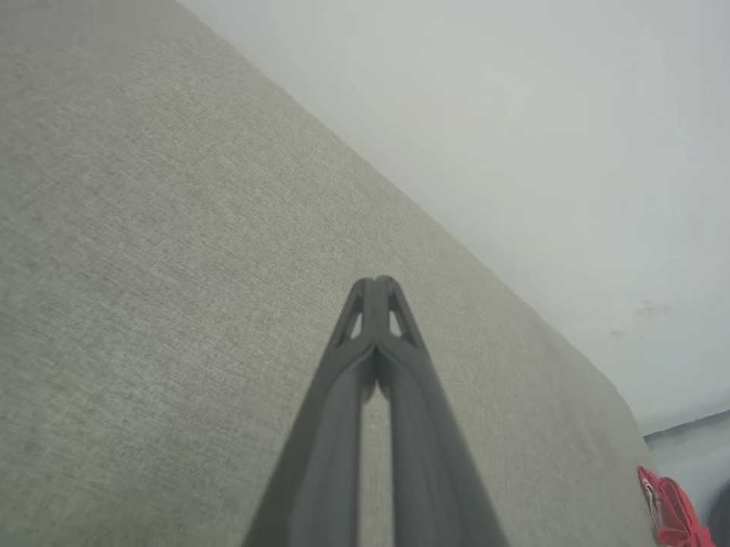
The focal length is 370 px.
what is distance of the surface at x=323, y=216 to the camera
(in meters) Digits only.

0.307

depth check: the surface at x=265, y=208 vs the surface at x=474, y=251, which is farther

surface at x=474, y=251

what depth is the surface at x=553, y=395 at
(in meters) Digits only.

0.408

depth from camera for the surface at x=84, y=385
(in meters) Digits only.

0.152

Estimate the distance that separates the surface at x=642, y=280 and the surface at x=474, y=251. (in meters) Digits only.

0.360

